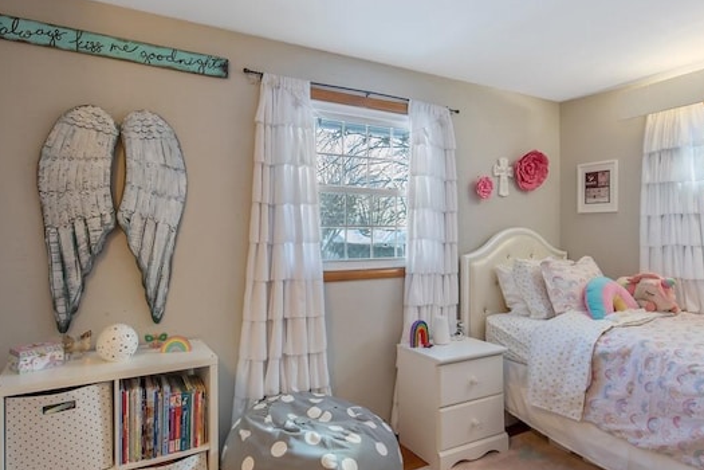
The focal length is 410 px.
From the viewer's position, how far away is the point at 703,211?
2.58 m

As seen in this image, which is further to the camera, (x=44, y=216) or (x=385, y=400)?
(x=385, y=400)

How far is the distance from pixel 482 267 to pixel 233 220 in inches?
67.0

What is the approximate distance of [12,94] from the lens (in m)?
1.73

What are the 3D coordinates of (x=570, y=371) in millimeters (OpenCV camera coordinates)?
(1143, 713, 2151)

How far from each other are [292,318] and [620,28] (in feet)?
7.44

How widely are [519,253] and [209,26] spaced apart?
2.50 metres

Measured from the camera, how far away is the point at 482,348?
2.40 meters

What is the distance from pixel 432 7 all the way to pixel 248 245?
4.77 feet

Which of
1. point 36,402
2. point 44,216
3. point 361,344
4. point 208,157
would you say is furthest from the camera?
point 361,344

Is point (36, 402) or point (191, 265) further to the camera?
point (191, 265)

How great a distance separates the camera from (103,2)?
6.17 feet

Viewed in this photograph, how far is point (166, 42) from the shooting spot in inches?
79.2

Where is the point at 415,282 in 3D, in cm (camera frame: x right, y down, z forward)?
(40, 30, 259)

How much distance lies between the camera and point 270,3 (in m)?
1.90

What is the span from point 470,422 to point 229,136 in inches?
79.7

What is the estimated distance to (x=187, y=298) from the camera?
2.03 metres

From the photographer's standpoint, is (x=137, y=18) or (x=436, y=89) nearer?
(x=137, y=18)

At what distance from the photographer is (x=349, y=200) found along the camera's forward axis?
2.55 metres

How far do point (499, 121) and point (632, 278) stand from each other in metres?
1.40

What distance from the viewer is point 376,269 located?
2560mm

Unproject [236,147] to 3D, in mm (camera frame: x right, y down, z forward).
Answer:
(-602, -457, 2156)

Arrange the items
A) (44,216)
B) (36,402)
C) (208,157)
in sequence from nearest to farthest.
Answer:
(36,402) < (44,216) < (208,157)
